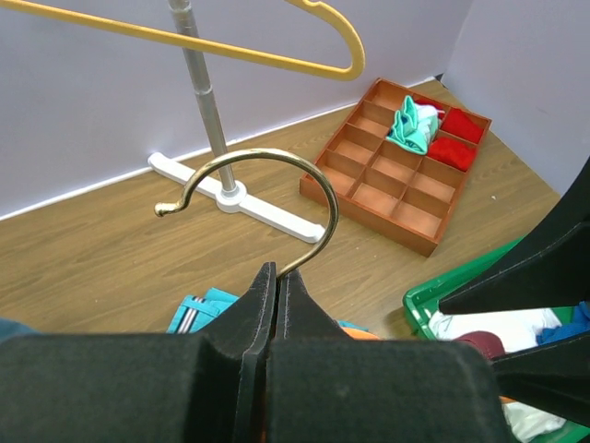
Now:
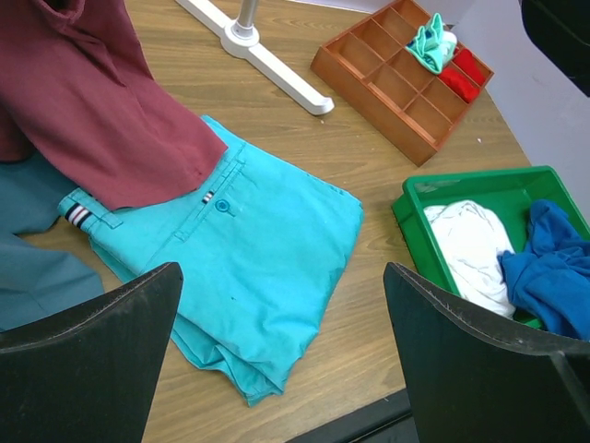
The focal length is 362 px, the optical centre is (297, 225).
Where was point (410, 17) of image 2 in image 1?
[388, 96]
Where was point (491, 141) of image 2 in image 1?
[509, 192]
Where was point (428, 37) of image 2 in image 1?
[404, 122]
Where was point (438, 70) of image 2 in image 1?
[423, 151]
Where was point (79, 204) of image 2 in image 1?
hidden
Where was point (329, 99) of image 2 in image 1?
[319, 225]
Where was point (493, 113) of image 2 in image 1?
[506, 158]
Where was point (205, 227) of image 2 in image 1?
hidden
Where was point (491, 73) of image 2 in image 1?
[489, 121]
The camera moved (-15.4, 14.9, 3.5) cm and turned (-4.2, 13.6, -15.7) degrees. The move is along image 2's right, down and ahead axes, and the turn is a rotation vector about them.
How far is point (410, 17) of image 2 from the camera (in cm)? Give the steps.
In image 1: (388, 96)
Lens distortion: small
With the camera's turn undone = (388, 96) rotated by (4.2, -13.6, 15.7) degrees = (337, 89)
Parallax in x = 337 - 410 = -73 px
Pixels from centre = 337 - 297 = 40 px
Depth = (focal length · move right - pixels from centre · move ahead) / parallax = (362 · (-15.4) - 40 · 3.5) / (-73) = (-5574.8 - 140) / (-73) = -5714.8 / (-73) = 78.3 cm
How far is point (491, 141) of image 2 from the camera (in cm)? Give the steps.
In image 1: (509, 192)
Lens distortion: small
With the camera's turn undone = (509, 192) rotated by (4.2, -13.6, 15.7) degrees = (412, 212)
Parallax in x = 412 - 491 = -79 px
Pixels from centre = 412 - 297 = 115 px
Depth = (focal length · move right - pixels from centre · move ahead) / parallax = (362 · (-15.4) - 115 · 3.5) / (-79) = (-5574.8 - 402.5) / (-79) = -5977.3 / (-79) = 75.7 cm
